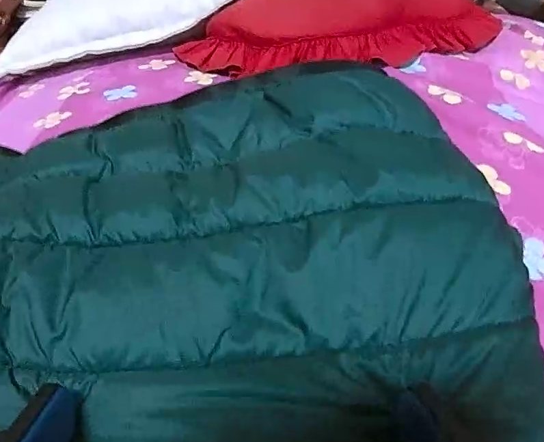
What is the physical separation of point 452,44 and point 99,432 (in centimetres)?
53.5

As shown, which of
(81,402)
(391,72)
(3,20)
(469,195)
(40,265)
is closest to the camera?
(81,402)

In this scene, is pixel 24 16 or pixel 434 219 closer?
pixel 434 219

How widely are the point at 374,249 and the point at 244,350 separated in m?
0.051

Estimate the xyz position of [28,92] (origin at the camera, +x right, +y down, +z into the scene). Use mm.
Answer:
(-321, -184, 479)

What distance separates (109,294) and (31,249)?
0.040 metres

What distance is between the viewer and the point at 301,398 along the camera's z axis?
0.106 metres

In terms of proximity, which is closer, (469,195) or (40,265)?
(40,265)

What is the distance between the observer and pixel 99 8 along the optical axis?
1.641 ft

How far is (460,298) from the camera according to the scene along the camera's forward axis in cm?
12.2

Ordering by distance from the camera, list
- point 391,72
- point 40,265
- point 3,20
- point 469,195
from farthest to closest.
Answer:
point 3,20 → point 391,72 → point 469,195 → point 40,265

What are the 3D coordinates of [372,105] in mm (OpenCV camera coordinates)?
(45, -52, 178)

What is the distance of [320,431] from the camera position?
101 mm

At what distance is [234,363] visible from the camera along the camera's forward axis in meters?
0.112

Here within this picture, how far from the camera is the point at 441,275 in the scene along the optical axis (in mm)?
124

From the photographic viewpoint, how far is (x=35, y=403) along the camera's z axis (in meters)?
0.088

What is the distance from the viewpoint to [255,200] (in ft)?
0.469

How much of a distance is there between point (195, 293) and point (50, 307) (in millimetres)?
47

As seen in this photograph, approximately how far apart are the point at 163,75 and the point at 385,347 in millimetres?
414

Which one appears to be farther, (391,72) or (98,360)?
(391,72)

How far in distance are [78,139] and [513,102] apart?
392 mm

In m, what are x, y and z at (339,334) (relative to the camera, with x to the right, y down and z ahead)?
(0.020, 0.033, 0.118)

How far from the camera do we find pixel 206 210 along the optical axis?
141 millimetres
